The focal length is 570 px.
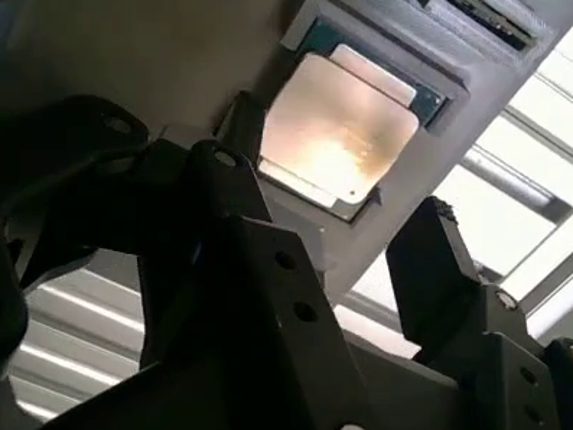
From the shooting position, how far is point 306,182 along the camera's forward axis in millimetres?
185

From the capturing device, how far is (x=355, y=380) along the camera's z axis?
0.072 metres

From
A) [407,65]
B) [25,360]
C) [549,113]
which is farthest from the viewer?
[25,360]

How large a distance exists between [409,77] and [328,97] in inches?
0.99

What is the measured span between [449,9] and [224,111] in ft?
0.257

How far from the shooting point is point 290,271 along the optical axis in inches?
3.34

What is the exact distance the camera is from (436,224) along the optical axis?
5.52 inches

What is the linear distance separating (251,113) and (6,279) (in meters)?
0.081

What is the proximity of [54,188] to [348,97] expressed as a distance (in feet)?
0.327

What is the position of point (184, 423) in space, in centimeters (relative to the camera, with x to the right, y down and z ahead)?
(-1.2, 2.4, 6.8)

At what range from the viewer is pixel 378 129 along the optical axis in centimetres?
17.2

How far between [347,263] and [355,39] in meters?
0.090

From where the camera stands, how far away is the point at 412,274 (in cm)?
14.0

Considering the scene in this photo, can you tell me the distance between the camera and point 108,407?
2.60 inches

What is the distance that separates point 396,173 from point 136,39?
0.095 meters

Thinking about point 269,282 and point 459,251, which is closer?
point 269,282

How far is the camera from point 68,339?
0.844 ft

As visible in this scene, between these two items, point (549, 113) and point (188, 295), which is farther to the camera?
point (549, 113)

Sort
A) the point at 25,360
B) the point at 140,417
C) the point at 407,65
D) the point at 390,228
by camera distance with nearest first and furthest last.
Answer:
the point at 140,417
the point at 407,65
the point at 390,228
the point at 25,360

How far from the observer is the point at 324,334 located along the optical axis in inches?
3.00

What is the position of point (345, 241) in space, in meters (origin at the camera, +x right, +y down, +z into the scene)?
(0.022, 0.010, 0.213)

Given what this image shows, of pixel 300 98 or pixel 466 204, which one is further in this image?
pixel 466 204

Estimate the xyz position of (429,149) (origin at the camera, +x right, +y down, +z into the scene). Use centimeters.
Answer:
(4.8, -2.2, 18.9)
